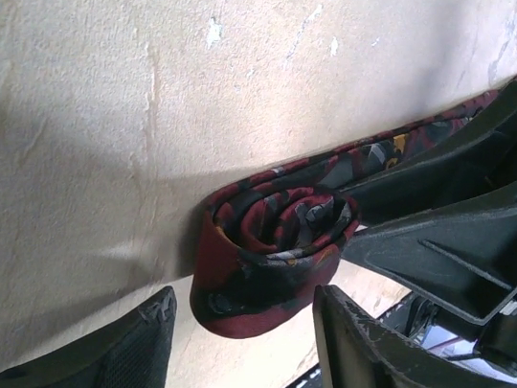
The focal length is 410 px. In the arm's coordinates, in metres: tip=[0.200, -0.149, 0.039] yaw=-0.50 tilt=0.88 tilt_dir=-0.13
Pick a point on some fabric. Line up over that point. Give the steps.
Fabric: pixel (280, 220)
Going straight down, the gripper lands at: (252, 294)
Gap right in the image ≈ 0.029 m
Gap up in the image ≈ 0.014 m
Image right, in the arm's axes = (cos(yaw), sin(yaw)) = (cos(-0.50), sin(-0.50)) = (0.878, -0.479)
Image up, in the arm's axes = (-sin(yaw), cos(yaw)) = (0.479, 0.878)
Move = gap right × image right + gap up × image up = 0.029 × (0.878, -0.479) + 0.014 × (0.479, 0.878) = (0.032, -0.002) m
Target = tip + move = (0.200, -0.149) + (0.032, -0.002) = (0.232, -0.151) m
Distance to move = √(0.032² + (-0.002)²) = 0.032 m
Lined up already (within 0.02 m)? 0.032 ≥ 0.02, so no
